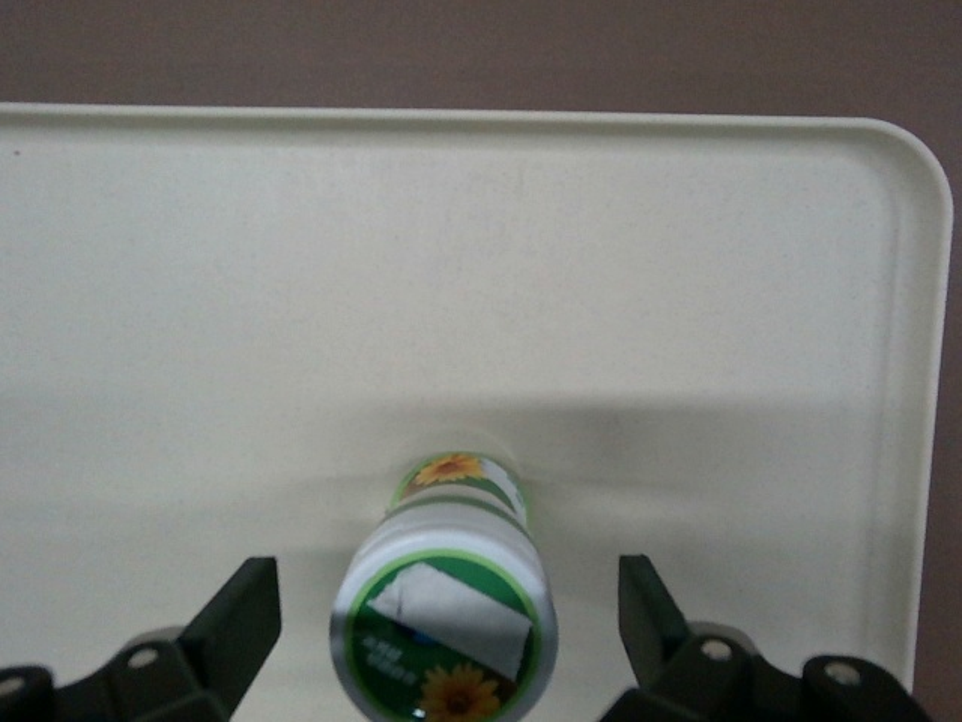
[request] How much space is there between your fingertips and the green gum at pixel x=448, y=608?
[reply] 2.0 cm
